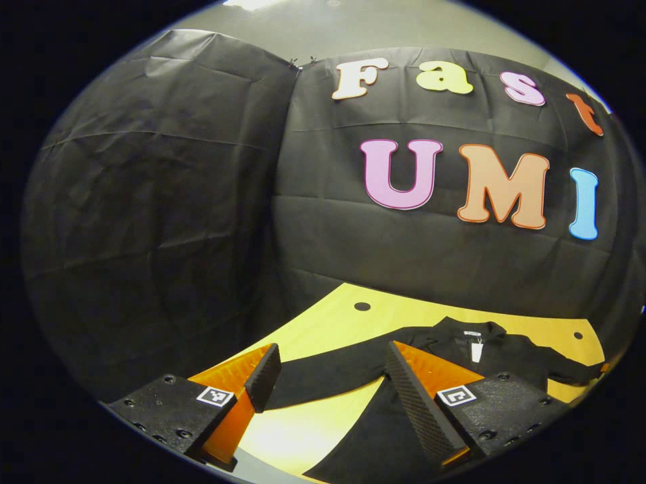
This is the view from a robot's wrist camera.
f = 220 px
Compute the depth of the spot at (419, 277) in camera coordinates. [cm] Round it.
68 cm
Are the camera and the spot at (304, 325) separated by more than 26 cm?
yes
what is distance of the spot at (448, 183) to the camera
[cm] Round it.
59 cm
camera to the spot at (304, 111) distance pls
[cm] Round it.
87 cm
